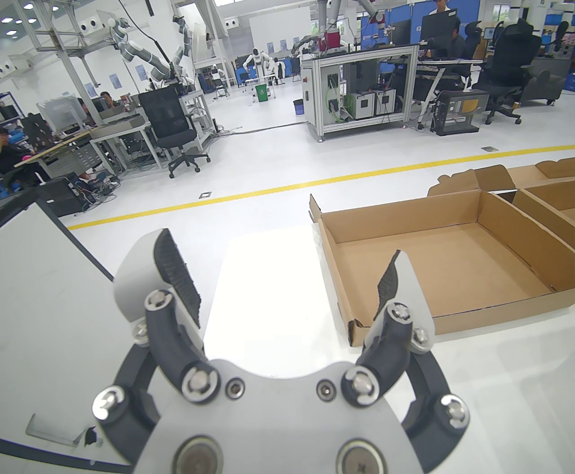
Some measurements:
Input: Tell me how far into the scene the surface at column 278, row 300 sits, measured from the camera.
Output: 1.2 ft
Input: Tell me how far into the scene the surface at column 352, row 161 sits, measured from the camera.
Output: 7.7 ft
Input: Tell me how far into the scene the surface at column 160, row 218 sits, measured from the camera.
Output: 7.0 ft
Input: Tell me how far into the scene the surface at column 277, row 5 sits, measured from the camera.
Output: 15.2 ft
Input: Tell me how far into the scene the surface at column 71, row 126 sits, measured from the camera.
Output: 10.2 ft
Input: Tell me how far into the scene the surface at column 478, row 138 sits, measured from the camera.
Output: 7.5 ft
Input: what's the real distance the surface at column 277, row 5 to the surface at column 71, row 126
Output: 16.8 ft
